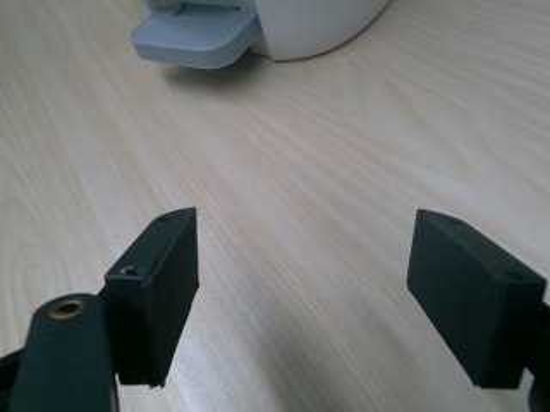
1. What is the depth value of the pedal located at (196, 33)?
18.5 cm
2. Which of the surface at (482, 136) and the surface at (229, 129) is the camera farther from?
the surface at (229, 129)
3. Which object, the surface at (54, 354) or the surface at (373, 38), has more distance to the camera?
the surface at (373, 38)
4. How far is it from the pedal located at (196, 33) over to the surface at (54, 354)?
17.1 cm
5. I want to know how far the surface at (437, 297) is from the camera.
8.6 cm
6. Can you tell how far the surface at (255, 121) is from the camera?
18.5 cm
